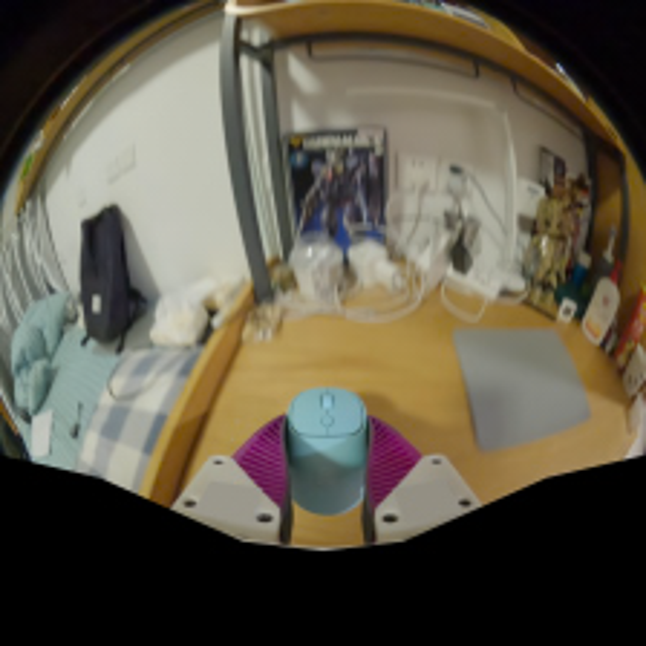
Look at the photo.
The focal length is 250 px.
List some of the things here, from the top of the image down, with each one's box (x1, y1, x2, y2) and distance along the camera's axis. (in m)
- robot model box: [283, 127, 386, 251], 0.422 m
- white wall socket: [398, 153, 438, 193], 0.446 m
- white power strip: [444, 265, 502, 300], 0.404 m

